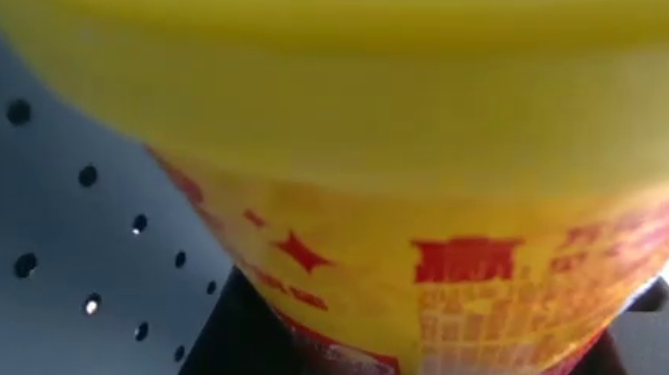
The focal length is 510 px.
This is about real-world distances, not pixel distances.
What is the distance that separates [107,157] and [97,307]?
4.0 cm

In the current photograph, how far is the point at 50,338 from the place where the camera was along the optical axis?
126 millimetres

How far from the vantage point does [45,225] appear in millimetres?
118

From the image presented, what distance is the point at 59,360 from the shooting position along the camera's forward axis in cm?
12.9

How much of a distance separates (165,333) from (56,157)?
7.3 centimetres

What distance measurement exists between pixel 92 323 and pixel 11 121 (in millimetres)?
57

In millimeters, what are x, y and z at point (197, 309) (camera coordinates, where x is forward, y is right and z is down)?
(181, -47, 42)

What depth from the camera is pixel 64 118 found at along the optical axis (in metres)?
0.116

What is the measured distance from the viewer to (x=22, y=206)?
0.112m

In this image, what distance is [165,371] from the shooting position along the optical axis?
17.1cm

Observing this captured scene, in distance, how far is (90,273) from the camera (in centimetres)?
13.3

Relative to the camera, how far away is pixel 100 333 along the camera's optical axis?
0.140 metres

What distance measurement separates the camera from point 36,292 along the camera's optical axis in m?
0.119

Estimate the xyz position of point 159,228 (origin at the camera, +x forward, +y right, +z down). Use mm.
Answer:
(153, -50, 12)

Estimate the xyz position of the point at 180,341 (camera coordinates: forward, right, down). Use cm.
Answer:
(17.5, -5.1, 5.1)
